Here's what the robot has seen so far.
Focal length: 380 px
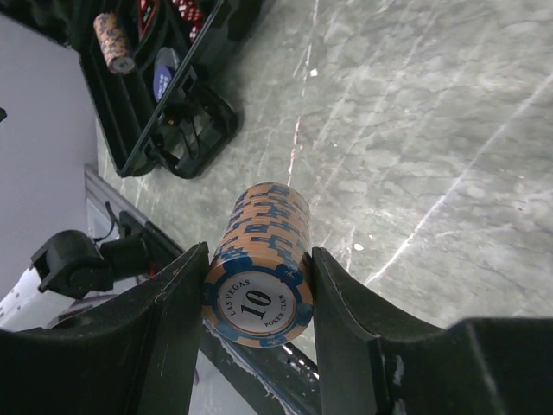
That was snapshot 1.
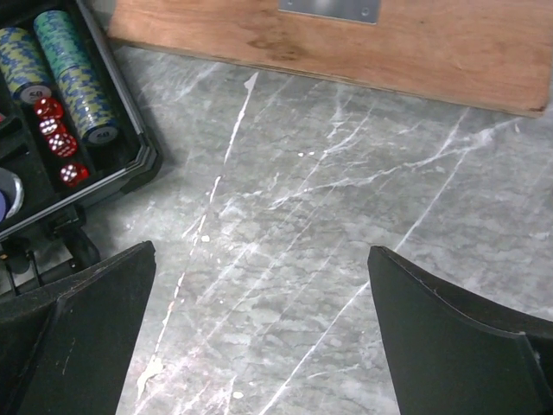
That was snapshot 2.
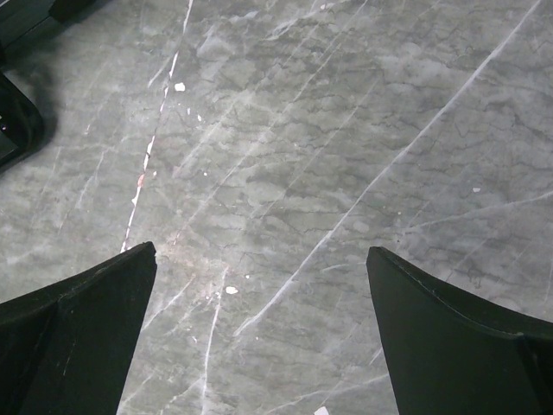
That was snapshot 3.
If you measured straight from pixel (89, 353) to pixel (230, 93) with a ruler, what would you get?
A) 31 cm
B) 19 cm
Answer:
B
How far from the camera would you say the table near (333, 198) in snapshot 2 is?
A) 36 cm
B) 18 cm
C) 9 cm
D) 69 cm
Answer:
A
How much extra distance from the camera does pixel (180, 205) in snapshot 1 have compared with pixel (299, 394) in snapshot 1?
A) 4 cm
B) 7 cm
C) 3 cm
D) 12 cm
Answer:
D
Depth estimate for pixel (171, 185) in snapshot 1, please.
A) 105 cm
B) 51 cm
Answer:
B
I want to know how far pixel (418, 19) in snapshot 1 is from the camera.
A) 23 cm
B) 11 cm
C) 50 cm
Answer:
A
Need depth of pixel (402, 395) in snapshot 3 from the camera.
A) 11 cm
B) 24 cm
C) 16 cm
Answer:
A
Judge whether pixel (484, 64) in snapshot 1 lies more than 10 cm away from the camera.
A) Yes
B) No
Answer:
A
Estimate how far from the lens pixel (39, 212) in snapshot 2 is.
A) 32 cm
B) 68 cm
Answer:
A
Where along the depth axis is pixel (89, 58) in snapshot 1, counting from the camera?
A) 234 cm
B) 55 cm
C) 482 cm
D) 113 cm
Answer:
B
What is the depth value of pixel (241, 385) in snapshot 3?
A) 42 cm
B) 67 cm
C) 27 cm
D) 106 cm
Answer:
C
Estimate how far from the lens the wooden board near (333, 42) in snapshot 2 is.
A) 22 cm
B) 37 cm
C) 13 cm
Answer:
B
